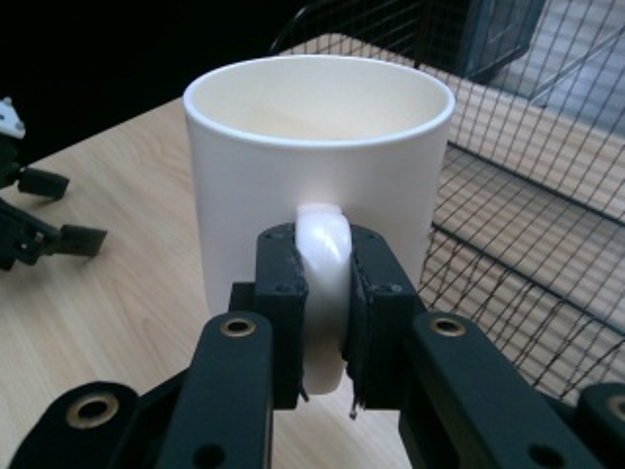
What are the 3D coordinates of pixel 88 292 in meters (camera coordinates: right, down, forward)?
(-0.179, 0.046, 0.327)

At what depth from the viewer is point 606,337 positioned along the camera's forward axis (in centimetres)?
29.9

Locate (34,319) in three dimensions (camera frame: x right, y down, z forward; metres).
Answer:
(-0.214, 0.065, 0.311)

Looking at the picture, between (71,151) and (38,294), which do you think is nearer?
(38,294)

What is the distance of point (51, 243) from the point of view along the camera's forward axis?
303 mm

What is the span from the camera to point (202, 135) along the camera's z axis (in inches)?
3.93

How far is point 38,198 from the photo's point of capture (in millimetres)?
406

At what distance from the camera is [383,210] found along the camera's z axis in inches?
4.01

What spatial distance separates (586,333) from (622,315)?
3.3 cm

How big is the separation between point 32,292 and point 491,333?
0.351 meters

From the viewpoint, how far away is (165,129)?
48.1cm

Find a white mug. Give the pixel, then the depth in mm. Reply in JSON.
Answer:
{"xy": [319, 176], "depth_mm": 93}

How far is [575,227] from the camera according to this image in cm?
37.1

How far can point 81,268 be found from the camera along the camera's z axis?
34.3cm

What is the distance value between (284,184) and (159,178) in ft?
1.188

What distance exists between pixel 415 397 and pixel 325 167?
4.8 centimetres

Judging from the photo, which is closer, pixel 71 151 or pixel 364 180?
pixel 364 180

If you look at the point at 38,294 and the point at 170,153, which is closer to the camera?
the point at 38,294
